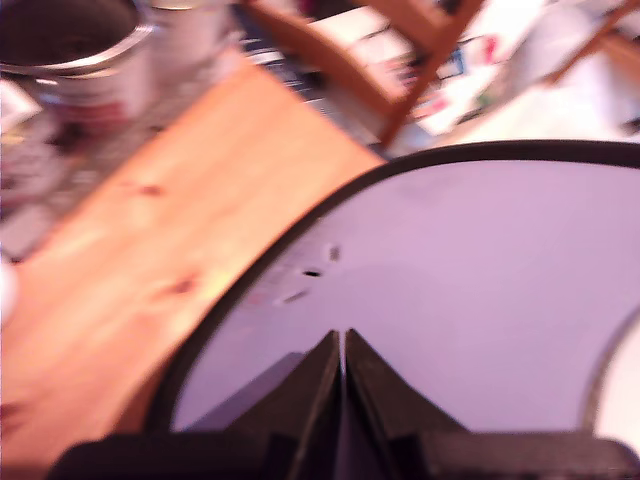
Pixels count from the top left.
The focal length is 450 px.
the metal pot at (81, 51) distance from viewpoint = 343 mm
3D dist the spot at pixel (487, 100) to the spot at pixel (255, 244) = 1025 mm
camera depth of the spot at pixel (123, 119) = 400 mm
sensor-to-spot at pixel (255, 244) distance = 449 mm
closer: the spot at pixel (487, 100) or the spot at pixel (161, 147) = the spot at pixel (161, 147)
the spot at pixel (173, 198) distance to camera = 449 mm
